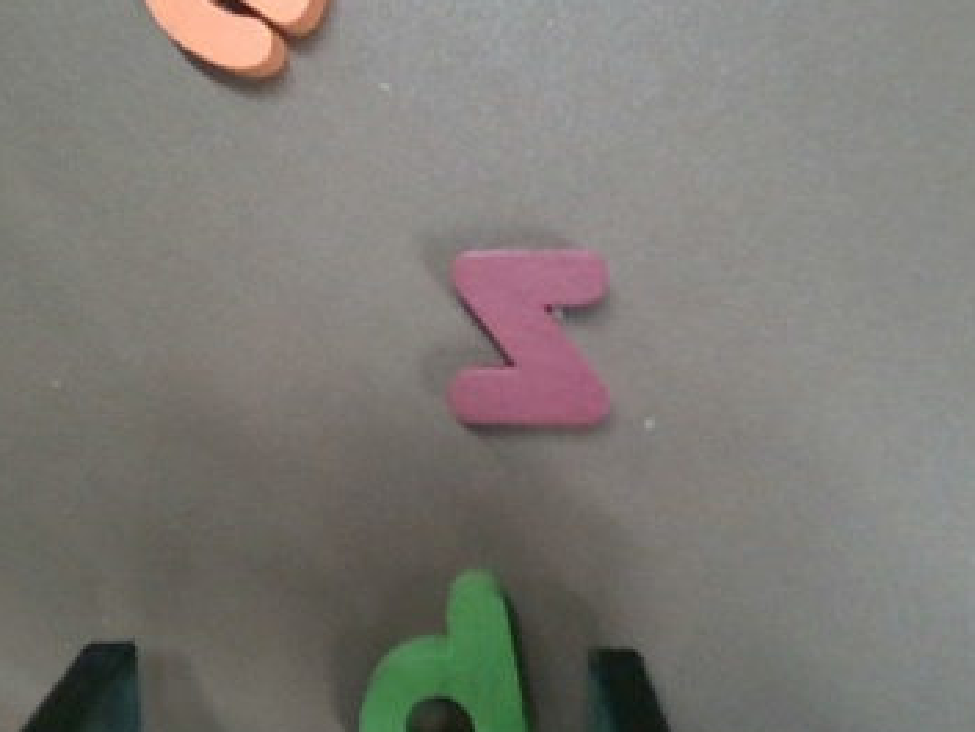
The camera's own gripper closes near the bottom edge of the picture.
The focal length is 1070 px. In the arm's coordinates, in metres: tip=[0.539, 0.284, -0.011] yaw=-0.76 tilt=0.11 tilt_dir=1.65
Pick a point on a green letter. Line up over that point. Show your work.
Green letter: at (446, 702)
Where the gripper would land: (370, 697)
Error right in the picture ≈ 0.012 m
Error up in the picture ≈ 0.000 m
Picture right, in the arm's axes = (cos(yaw), sin(yaw)) = (cos(-0.76), sin(-0.76)) = (0.725, -0.689)
Picture up, in the arm's axes = (-sin(yaw), cos(yaw)) = (0.689, 0.725)
Move = error right × picture right + error up × picture up = 0.012 × (0.725, -0.689) + 0.000 × (0.689, 0.725) = (0.009, -0.008) m
New position = tip + move = (0.539, 0.284) + (0.009, -0.008) = (0.548, 0.276) m
Length of the move = √(0.009² + (-0.008)²) = 0.012 m
Lined up before moving (within 0.02 m)? 0.012 < 0.02, so yes
